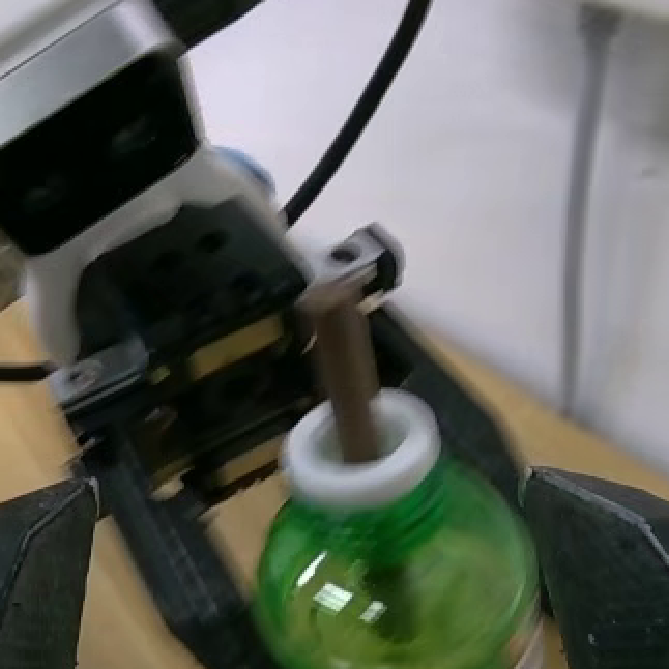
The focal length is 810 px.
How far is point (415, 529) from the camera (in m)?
0.107
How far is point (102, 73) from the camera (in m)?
0.119
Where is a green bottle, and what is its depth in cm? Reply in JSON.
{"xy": [398, 578], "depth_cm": 10.9}
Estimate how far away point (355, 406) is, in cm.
10.5
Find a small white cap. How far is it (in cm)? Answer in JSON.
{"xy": [324, 481], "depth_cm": 10.6}
